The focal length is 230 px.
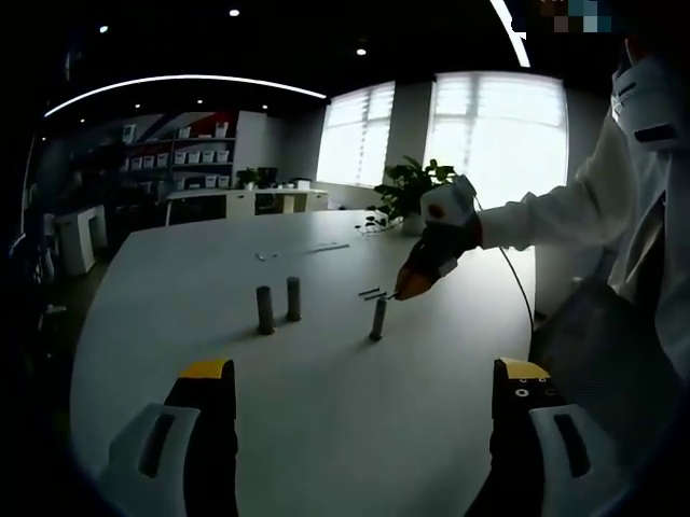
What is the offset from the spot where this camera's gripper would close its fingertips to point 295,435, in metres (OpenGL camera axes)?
(-0.061, -0.098, -0.039)

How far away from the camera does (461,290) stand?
506mm

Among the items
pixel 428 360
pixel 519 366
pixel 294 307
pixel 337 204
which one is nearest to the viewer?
pixel 519 366

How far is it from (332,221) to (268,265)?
25.04 inches

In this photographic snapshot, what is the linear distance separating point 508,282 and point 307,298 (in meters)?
0.587

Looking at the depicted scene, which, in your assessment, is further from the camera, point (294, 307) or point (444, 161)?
point (444, 161)

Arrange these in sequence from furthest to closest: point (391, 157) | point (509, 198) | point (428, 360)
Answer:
point (391, 157) → point (509, 198) → point (428, 360)

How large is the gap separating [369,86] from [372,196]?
2.015 meters

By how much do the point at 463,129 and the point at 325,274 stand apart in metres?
2.665

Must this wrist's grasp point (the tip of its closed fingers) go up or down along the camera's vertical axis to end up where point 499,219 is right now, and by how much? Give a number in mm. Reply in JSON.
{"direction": "up", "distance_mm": 129}

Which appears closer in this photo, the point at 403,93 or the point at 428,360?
the point at 428,360

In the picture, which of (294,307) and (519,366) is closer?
(519,366)

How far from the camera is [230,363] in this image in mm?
96

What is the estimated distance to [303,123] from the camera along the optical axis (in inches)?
178.56

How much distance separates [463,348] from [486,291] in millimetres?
278

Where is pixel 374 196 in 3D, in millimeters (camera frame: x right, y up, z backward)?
(236, 1029, -3411)

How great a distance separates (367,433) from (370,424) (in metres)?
0.011

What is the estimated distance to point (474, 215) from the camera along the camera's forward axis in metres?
0.307

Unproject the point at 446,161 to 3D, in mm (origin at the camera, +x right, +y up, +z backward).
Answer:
(1068, 1245, -2427)

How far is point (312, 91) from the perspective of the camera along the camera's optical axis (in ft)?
11.108

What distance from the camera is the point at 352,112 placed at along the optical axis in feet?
11.434

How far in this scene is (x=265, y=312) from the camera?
0.274 meters

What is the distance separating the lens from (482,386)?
8.92 inches

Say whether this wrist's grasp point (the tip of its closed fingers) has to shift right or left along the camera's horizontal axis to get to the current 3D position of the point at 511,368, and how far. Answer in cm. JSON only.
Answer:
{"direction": "right", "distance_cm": 7.1}

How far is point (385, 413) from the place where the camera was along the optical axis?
193 millimetres

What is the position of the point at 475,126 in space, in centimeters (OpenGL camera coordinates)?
(135.8, 159.0, -203.6)

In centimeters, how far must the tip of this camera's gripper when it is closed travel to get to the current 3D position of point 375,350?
18.2
